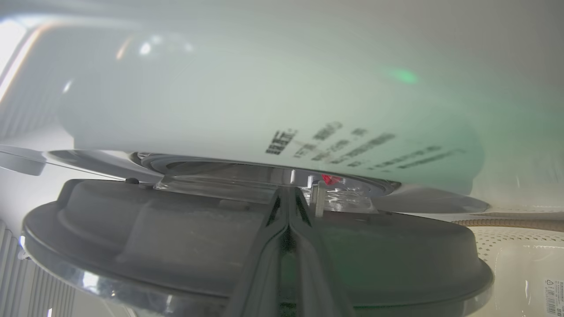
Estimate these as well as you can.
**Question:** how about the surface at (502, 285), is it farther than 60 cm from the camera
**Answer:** no

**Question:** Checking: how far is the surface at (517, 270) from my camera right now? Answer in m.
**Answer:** Maybe 0.345 m.

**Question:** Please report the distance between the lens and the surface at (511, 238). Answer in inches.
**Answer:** Looks like 13.2 in.

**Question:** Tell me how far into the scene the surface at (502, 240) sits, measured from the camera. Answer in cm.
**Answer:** That's 33.9 cm.

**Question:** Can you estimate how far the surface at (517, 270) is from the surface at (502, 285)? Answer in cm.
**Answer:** Approximately 3.8 cm.

